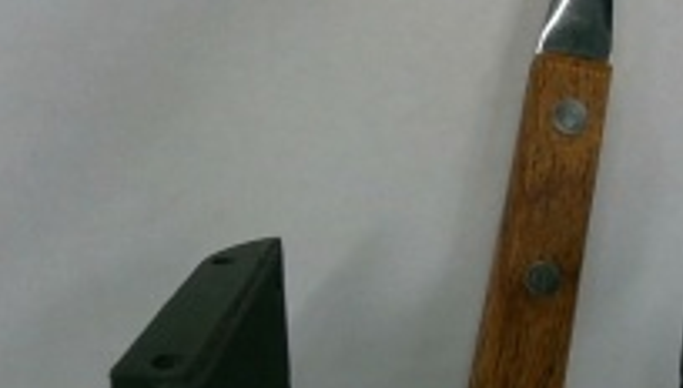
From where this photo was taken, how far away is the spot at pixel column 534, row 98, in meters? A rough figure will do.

0.12 m

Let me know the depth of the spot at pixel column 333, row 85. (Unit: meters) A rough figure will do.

0.13 m

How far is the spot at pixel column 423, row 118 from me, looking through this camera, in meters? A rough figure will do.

0.13 m

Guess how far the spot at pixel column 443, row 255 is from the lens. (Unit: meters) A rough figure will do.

0.13 m

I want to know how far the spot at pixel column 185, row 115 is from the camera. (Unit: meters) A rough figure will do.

0.13 m

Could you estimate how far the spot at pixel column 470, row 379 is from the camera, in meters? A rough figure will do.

0.12 m

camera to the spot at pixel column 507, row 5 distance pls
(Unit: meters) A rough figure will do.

0.13 m

